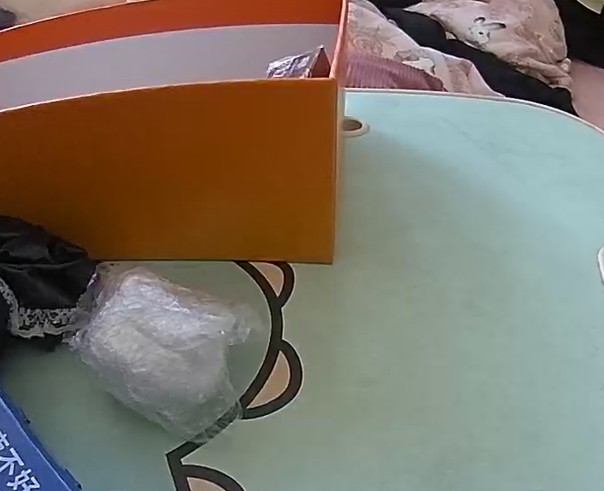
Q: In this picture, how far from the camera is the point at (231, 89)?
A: About 0.137 m
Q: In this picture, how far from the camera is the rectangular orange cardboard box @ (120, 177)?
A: About 0.159 m
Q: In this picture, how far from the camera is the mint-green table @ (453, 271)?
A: About 0.175 m
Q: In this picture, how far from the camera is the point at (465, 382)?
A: About 0.140 m
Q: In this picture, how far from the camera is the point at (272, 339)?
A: About 0.156 m
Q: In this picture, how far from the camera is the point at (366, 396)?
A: About 0.138 m
